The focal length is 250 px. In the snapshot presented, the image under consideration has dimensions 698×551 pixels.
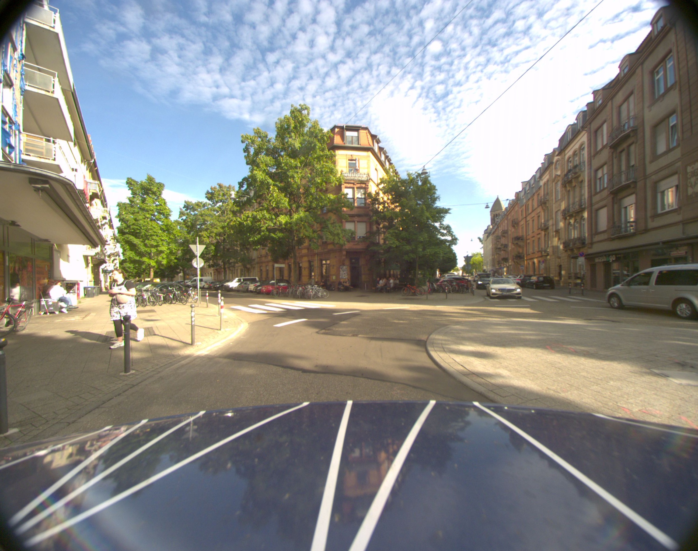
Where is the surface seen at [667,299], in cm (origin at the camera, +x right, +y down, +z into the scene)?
(1075, 71, 831)

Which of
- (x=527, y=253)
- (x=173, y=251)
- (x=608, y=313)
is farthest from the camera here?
(x=527, y=253)

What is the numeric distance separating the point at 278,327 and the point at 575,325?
9.07 m

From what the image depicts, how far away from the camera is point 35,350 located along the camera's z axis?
5625 mm

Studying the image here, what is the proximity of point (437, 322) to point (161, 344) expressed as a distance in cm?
803

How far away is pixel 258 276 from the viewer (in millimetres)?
43141

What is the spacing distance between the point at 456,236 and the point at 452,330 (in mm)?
14195

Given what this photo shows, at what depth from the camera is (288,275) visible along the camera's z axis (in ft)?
116

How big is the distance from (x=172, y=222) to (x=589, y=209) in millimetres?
41467

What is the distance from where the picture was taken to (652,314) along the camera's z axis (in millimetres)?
9368

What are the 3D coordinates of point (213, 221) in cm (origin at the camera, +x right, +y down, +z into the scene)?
(-1968, -813, 3520)

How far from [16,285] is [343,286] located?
2034 cm

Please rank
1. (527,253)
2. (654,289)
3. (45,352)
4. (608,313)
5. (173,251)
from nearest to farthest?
1. (45,352)
2. (654,289)
3. (608,313)
4. (173,251)
5. (527,253)

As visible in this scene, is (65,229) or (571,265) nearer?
(65,229)

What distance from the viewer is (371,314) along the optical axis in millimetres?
10607

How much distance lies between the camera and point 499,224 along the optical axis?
70.5m

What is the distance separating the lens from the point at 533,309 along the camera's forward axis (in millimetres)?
11436

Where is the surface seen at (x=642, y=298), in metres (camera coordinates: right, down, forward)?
(10.94, 0.75, 9.18)

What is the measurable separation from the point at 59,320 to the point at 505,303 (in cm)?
2092

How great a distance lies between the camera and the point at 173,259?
26.2 meters

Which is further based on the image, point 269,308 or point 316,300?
point 316,300

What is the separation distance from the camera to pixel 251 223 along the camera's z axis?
767 inches

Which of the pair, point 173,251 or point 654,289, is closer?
point 654,289
